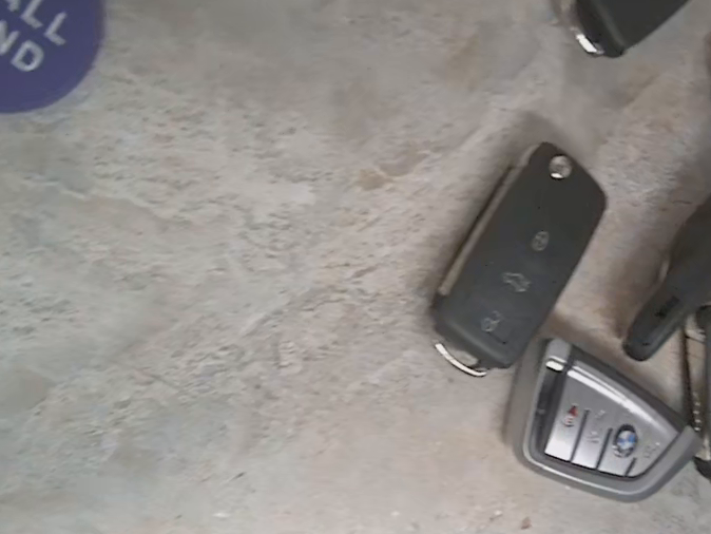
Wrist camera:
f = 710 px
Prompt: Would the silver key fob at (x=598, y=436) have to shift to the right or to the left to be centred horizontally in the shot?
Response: Left

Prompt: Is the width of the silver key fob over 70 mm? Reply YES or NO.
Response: NO

